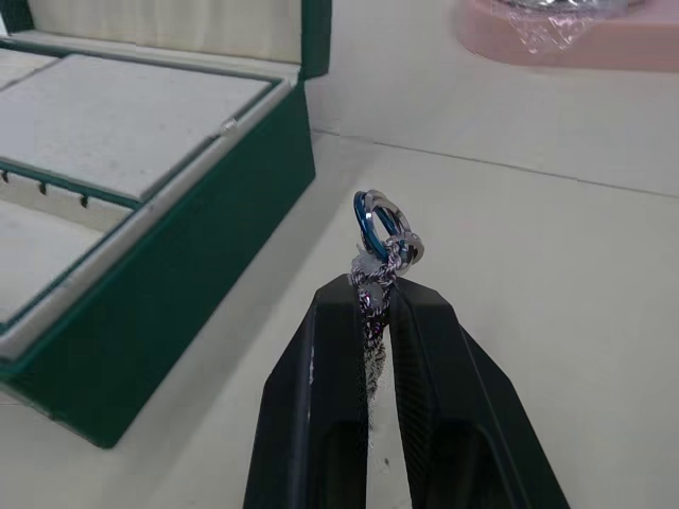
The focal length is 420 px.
1. What's the camera's distance to the surface at (451, 310)?
0.077 meters
2. What's the distance to the surface at (140, 198) from the camera position?
0.143 meters
3. Of the two, the surface at (19, 334) and the surface at (277, 18), which one is farther back?
the surface at (277, 18)
4. What's the range from the camera to the surface at (639, 70)?
0.315 meters
5. Now determine: the surface at (77, 320) or the surface at (63, 144), which is farther from the camera?
the surface at (63, 144)
